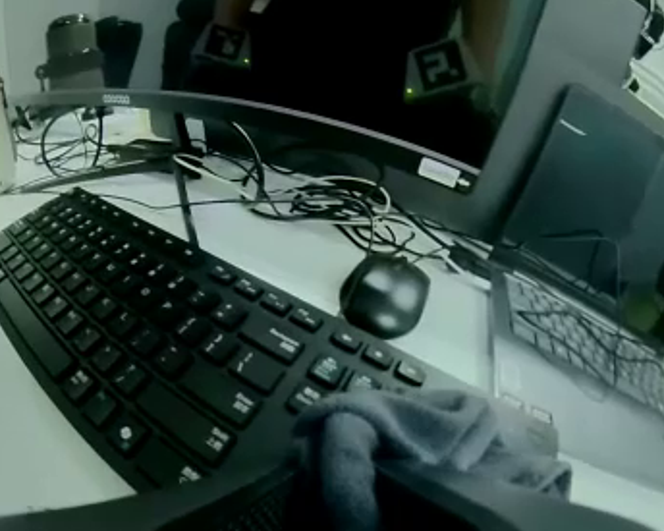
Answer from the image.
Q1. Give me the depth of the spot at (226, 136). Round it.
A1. about 41 cm

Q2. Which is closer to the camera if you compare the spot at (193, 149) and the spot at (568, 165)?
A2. the spot at (568, 165)

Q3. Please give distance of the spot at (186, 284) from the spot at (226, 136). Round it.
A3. about 32 cm

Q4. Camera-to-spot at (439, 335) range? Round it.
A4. about 21 cm

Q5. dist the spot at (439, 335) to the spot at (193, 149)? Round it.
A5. about 35 cm

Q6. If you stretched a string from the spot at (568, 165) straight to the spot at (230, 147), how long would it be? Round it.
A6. about 44 cm

